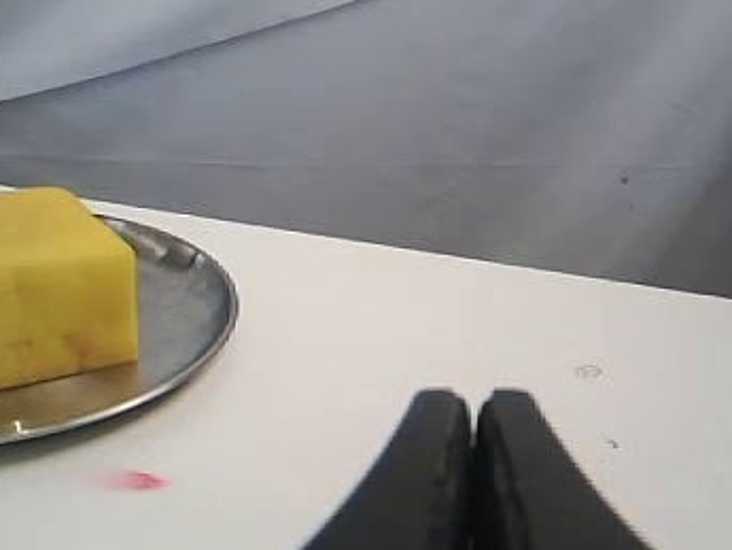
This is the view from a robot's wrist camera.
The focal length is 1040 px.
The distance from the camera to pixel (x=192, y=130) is 1.3 meters.
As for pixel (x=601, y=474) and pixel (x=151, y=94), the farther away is pixel (x=151, y=94).
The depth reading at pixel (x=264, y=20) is 1.2 meters.
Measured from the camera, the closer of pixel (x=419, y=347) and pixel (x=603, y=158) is pixel (x=419, y=347).
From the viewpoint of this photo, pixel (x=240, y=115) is 1.3 meters away.
